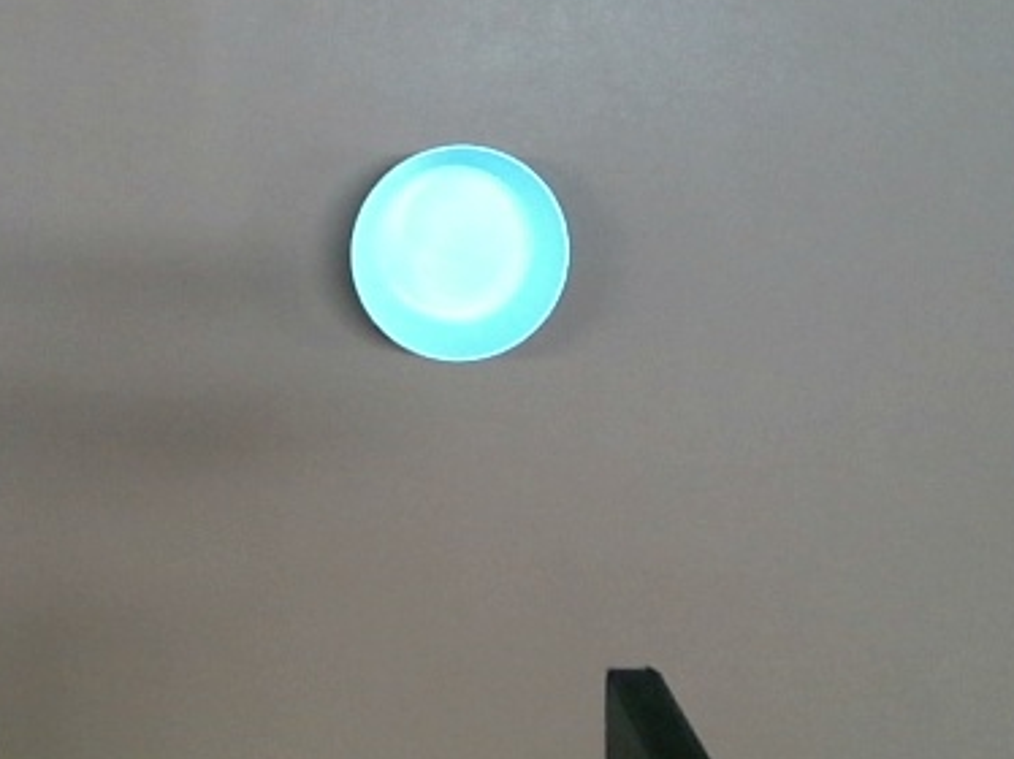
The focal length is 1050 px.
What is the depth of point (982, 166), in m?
0.608
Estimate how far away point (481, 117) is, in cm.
60.2
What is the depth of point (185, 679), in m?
0.667
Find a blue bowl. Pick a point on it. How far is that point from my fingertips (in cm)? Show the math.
Where the fingertips would meet: at (298, 689), depth: about 16.4 cm
Blue bowl: at (462, 253), depth: about 60.9 cm
Forward = object depth - fingertip depth = 60.9 - 16.4 = 44.5 cm
Right of the fingertips: about 6.6 cm
Down from the fingertips: about -9.1 cm
Total distance = sqrt(forward^2 + right^2 + down^2) = sqrt(44.5^2 + 6.6^2 + (-9.1)^2) = 45.9 cm
